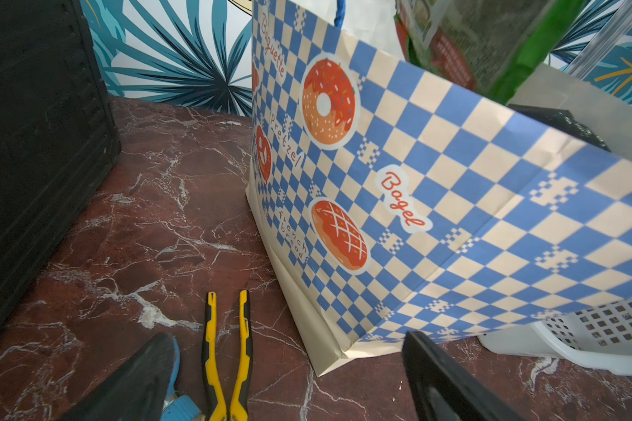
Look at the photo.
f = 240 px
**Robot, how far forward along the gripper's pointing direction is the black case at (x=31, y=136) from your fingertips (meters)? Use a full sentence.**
Depth-wise, along the approach, the black case at (x=31, y=136) lies in front of the fingers by 0.169 meters.

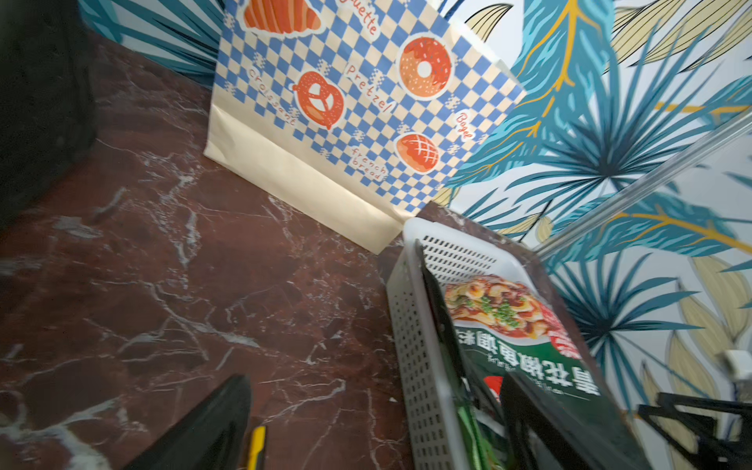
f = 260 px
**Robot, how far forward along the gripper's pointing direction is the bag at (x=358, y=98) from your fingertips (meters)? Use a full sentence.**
Depth-wise, along the approach, the bag at (x=358, y=98) lies in front of the fingers by 0.229 meters.

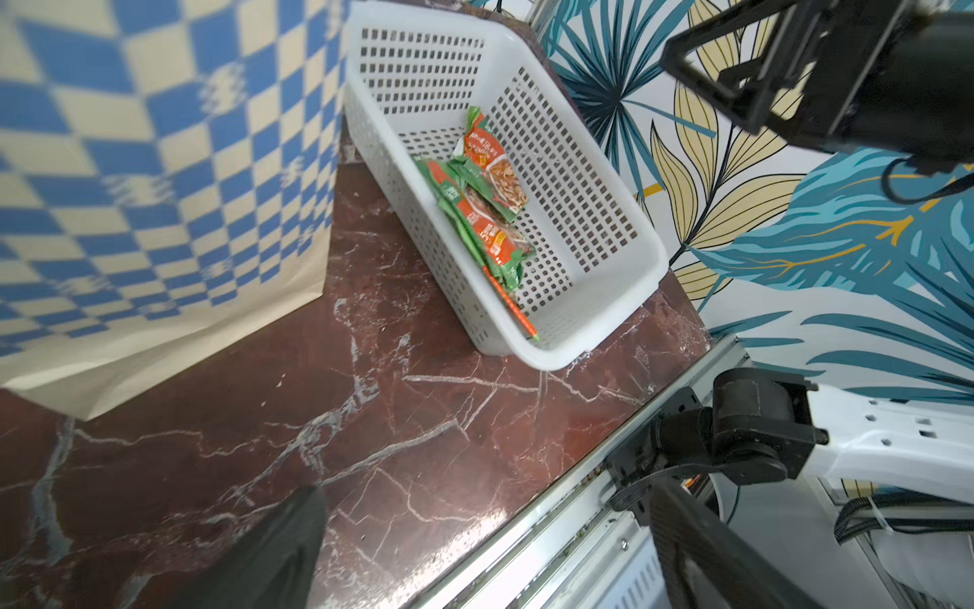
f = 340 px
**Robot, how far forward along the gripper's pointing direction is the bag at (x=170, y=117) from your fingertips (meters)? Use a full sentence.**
Depth-wise, along the approach, the bag at (x=170, y=117) lies in front of the fingers by 0.032 meters.

